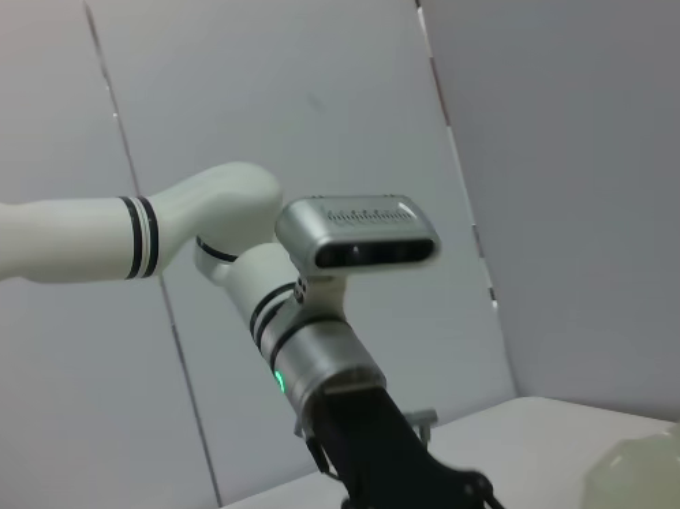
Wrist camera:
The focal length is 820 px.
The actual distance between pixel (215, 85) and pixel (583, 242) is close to 45.5 cm.
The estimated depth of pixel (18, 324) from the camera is 87.2 cm.
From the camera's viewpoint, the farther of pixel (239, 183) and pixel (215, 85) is pixel (215, 85).
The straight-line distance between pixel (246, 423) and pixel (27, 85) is 45.0 cm.
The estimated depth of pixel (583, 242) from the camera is 91.8 cm.
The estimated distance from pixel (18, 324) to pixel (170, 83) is 31.5 cm.
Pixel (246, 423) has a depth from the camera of 96.7 cm.
